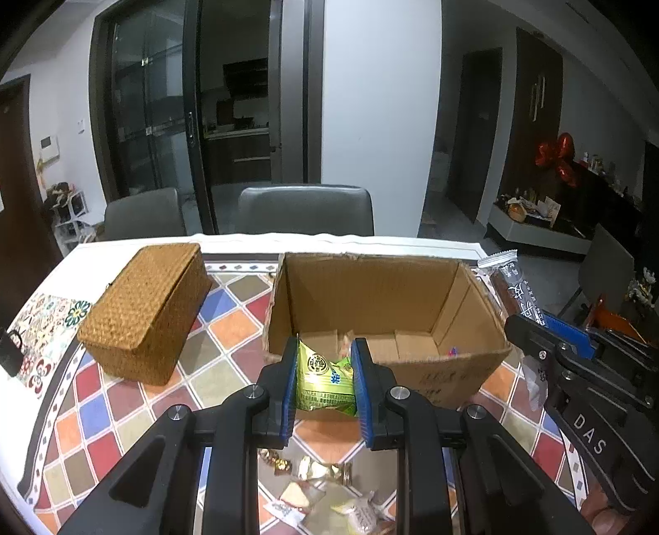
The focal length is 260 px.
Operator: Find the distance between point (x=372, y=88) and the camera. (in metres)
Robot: ~1.006 metres
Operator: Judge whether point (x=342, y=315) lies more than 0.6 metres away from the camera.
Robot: no
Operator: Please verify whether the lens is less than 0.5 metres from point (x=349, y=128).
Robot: no
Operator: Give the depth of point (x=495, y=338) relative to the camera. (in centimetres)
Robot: ~21.7 centimetres
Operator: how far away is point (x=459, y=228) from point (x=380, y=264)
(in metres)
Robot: ~2.487 metres
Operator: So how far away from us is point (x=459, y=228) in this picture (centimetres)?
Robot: ~239.2 centimetres
